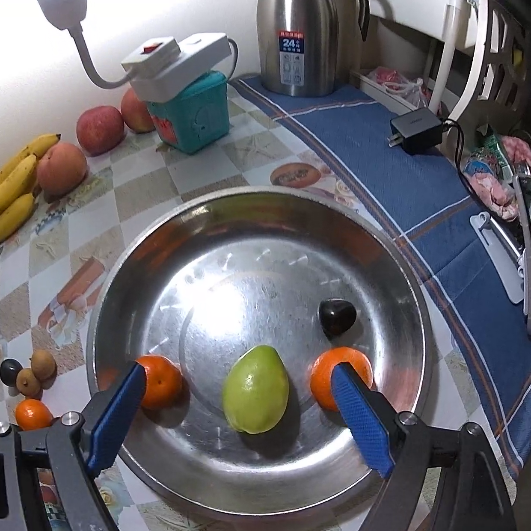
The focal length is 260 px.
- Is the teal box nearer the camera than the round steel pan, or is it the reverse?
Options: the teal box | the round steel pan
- the round steel pan
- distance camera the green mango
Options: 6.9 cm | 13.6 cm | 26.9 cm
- 13.6 cm
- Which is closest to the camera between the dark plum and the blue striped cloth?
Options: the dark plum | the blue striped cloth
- the dark plum
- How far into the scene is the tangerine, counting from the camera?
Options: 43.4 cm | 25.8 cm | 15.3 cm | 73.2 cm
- 15.3 cm
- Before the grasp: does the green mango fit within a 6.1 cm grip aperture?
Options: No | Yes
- Yes
